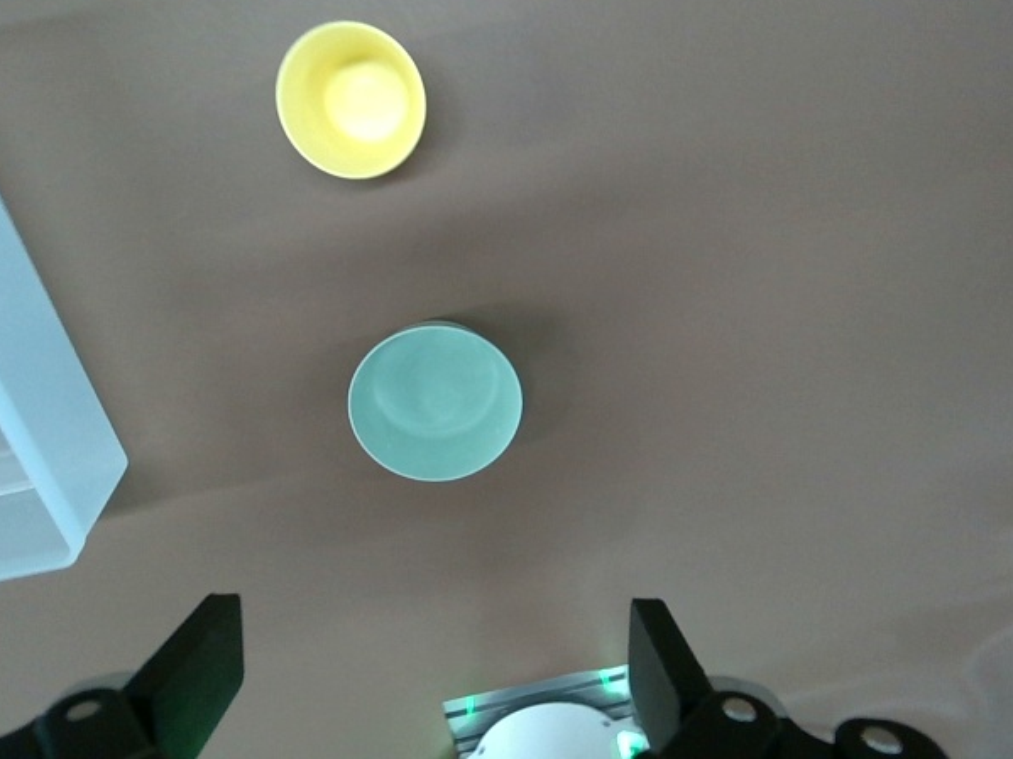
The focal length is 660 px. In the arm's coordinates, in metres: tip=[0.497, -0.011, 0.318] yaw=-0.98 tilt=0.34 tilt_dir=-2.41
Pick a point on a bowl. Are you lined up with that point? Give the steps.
Bowl: pixel (352, 98)
Spot straight below the gripper: (440, 261)
Offset right in the picture ≈ -0.049 m
Offset up in the picture ≈ 0.108 m
Picture right, in the arm's axes = (cos(yaw), sin(yaw)) = (cos(-0.98), sin(-0.98)) = (0.557, -0.830)
Picture up, in the arm's axes = (-sin(yaw), cos(yaw)) = (0.830, 0.557)
Move = offset right × picture right + offset up × picture up = -0.049 × (0.557, -0.830) + 0.108 × (0.830, 0.557) = (0.062, 0.101) m
Goal = tip + move = (0.497, -0.011) + (0.062, 0.101) = (0.559, 0.090) m
Length of the move = √(0.062² + 0.101²) = 0.119 m
Lined up (within 0.02 m)? 0.119 ≥ 0.02, so no
